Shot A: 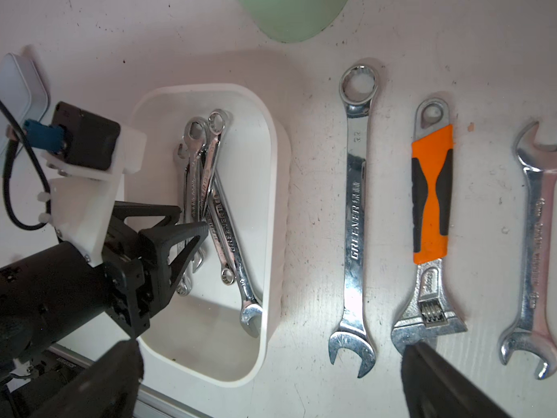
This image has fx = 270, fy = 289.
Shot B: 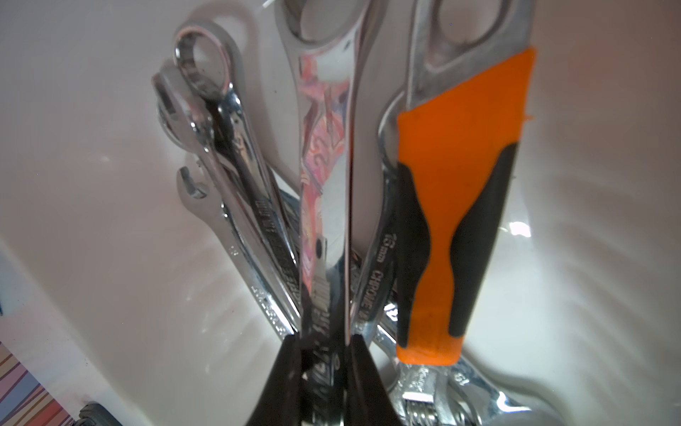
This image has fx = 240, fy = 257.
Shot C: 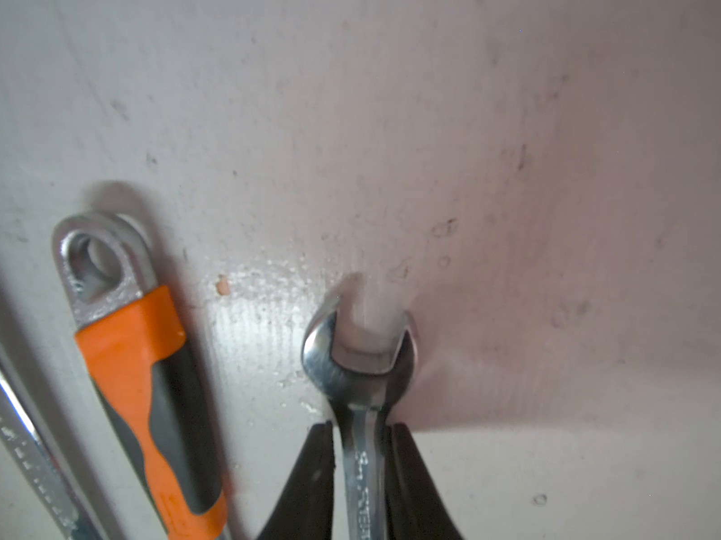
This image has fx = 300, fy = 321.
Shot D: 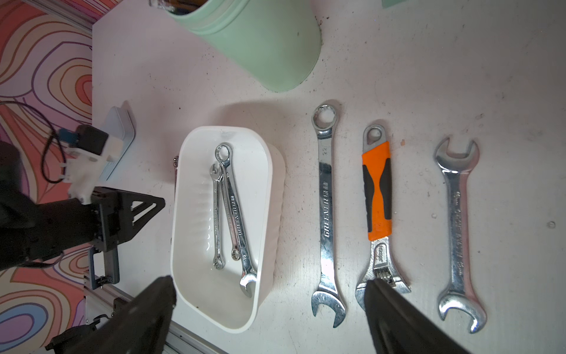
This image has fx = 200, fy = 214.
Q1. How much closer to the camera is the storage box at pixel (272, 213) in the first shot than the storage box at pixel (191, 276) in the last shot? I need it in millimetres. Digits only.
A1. 109

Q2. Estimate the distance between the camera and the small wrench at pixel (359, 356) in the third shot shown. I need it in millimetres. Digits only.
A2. 87

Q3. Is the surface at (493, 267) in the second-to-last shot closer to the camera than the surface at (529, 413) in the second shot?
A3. yes

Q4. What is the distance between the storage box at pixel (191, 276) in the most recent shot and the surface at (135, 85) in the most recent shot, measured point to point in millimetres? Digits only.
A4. 445

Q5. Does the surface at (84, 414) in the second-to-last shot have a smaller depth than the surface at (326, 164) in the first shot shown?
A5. yes

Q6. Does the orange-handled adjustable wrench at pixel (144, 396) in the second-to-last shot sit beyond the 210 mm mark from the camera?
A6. no

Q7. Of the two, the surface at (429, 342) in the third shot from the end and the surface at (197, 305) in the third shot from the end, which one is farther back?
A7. surface at (197, 305) in the third shot from the end

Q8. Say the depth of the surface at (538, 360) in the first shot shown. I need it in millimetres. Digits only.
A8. 207

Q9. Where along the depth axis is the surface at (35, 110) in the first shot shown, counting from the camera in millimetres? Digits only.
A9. 404

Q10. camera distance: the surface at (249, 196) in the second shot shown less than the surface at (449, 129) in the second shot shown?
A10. no

